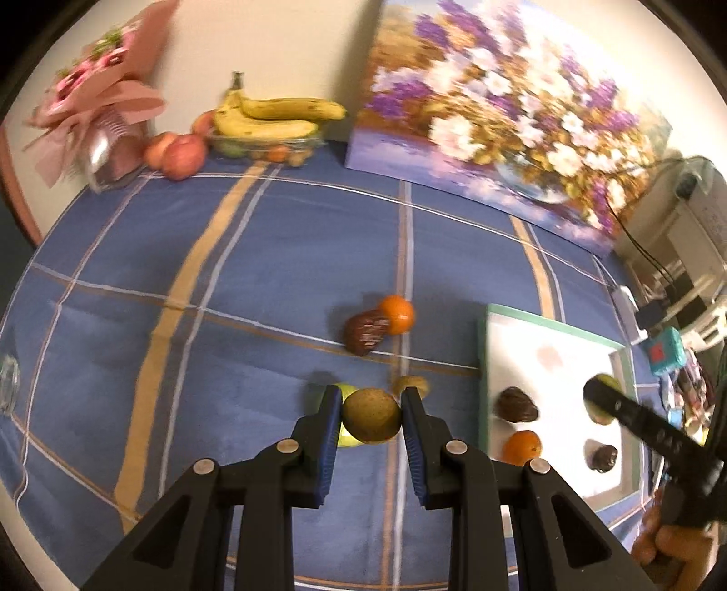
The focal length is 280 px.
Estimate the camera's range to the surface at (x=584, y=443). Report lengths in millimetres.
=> 237
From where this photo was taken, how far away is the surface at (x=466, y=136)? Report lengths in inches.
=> 13.1
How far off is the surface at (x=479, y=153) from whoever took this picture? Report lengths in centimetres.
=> 35.1
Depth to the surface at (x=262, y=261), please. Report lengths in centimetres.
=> 27.2
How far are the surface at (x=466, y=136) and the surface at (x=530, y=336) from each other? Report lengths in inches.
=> 11.9
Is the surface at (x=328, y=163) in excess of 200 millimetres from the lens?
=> Yes.
